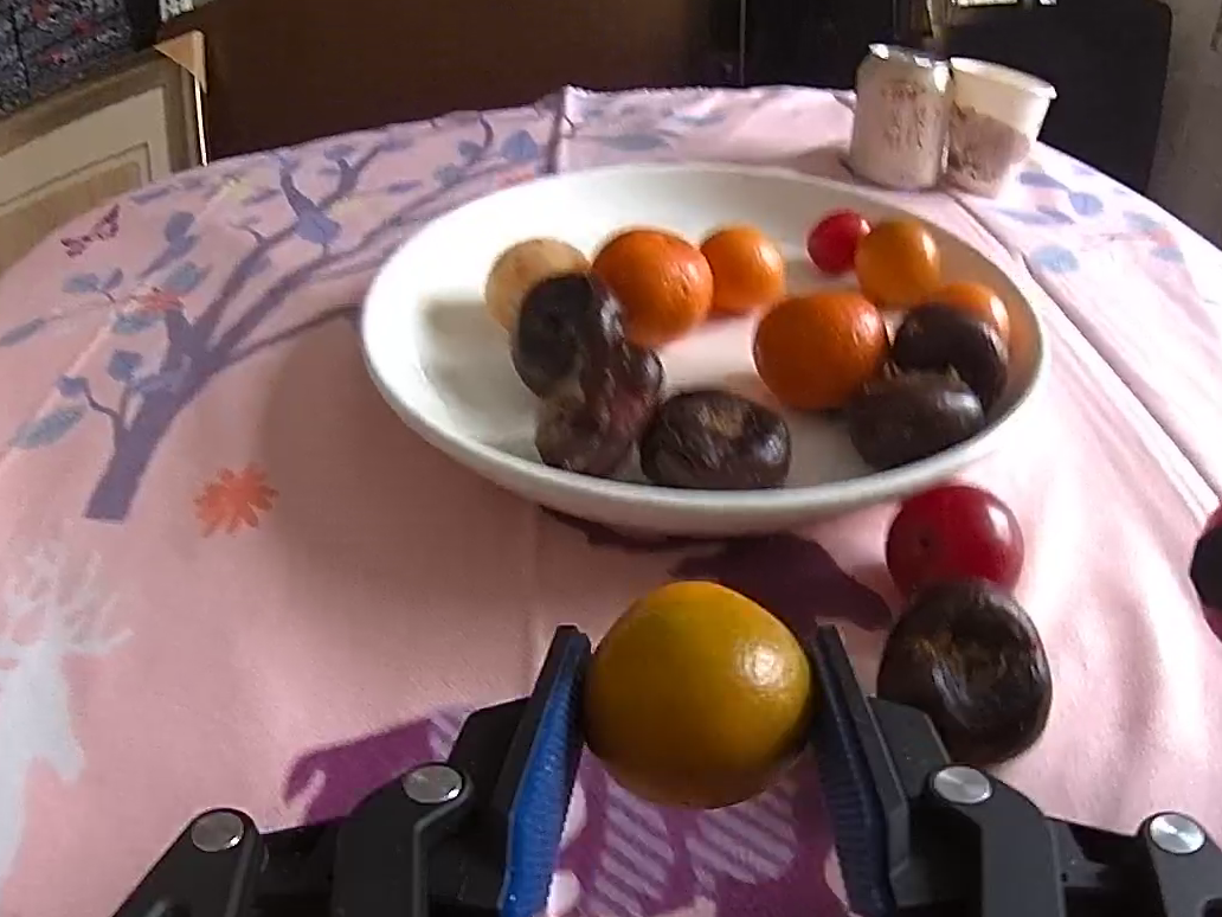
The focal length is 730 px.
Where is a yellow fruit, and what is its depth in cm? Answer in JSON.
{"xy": [701, 680], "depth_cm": 10.0}
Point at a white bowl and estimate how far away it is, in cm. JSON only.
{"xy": [431, 342], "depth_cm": 26.1}
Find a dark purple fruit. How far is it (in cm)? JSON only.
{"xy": [938, 338], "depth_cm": 22.0}
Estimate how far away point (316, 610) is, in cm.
18.4
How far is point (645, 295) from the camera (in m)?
0.248
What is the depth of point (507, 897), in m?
0.065
